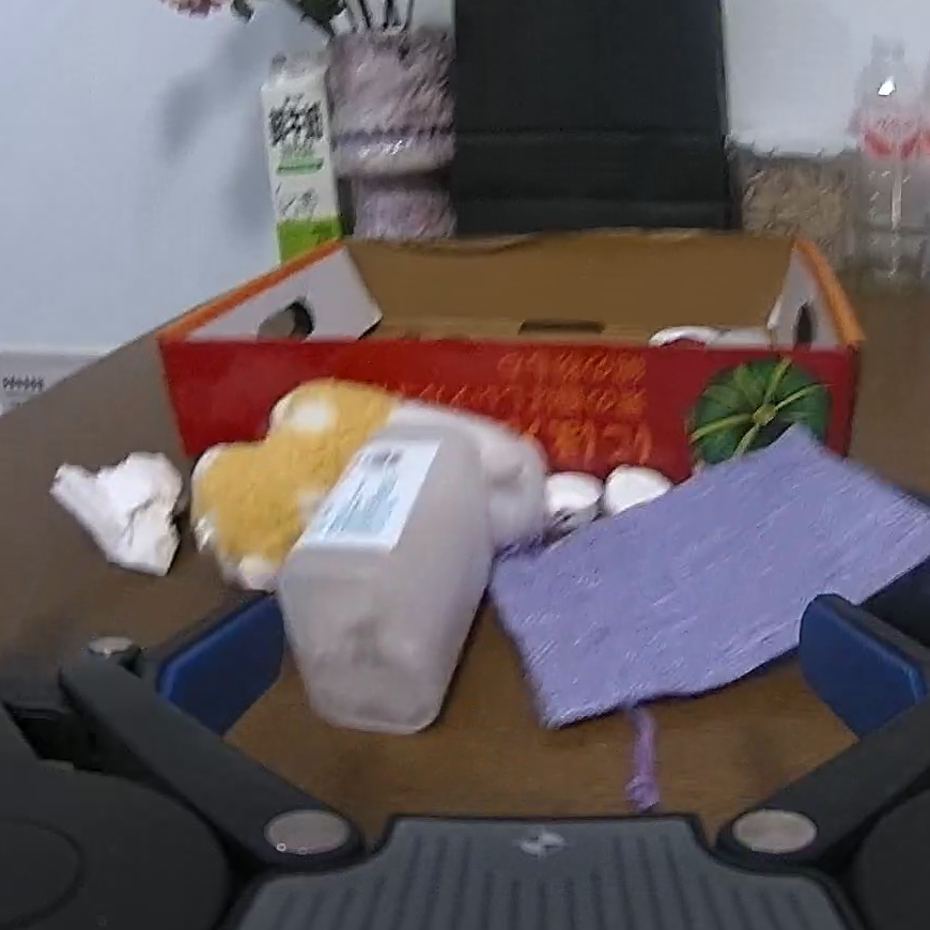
Estimate how far from the lens the red cardboard box is. I need it in inches. Return JSON.
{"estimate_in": 22.2}
Give the depth of the pale plastic bottle at [385, 576] relative to the camera. I need it in inches. Return JSON.
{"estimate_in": 7.9}
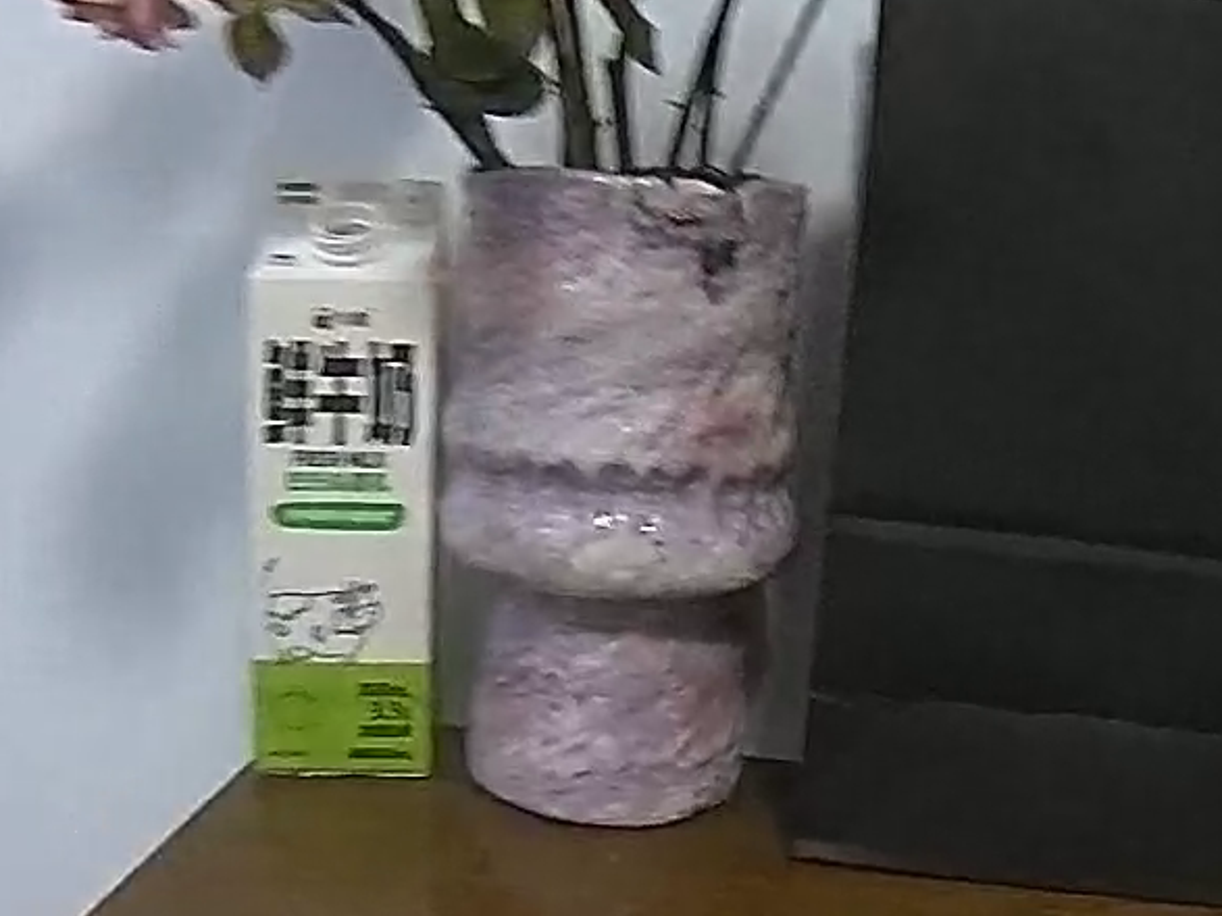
Estimate how far from the lens the black paper bag is. I need it in inches. Return JSON.
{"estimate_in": 20.0}
Give the depth of the milk carton relative to the camera. I need it in inches. Return JSON.
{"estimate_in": 21.8}
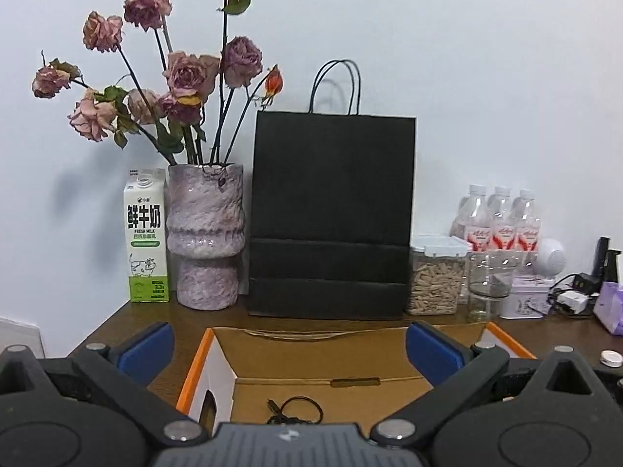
Estimate how far from the lens the milk carton is. I need it in inches. Return JSON.
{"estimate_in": 22.8}
Give the depth of the vase relative to the camera. I need it in inches. Return JSON.
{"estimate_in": 21.8}
